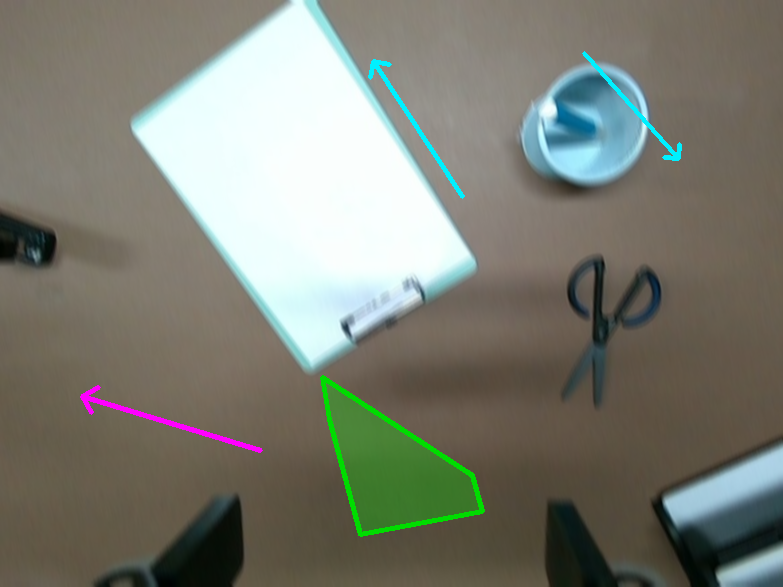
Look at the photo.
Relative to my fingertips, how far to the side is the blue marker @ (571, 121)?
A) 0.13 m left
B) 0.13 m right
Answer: B)
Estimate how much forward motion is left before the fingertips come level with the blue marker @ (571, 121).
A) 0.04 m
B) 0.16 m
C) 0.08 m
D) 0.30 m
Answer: D)
